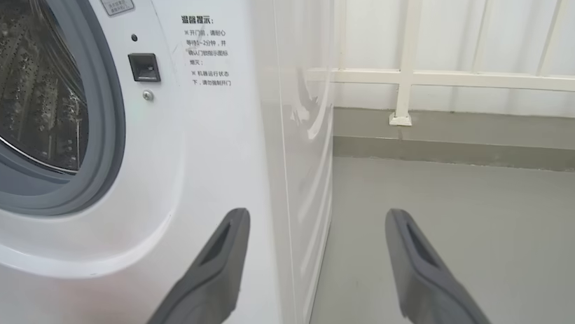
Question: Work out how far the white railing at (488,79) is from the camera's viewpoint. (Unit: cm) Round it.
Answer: 103cm

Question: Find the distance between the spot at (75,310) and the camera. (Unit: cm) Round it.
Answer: 44cm

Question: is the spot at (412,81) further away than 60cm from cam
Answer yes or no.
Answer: yes

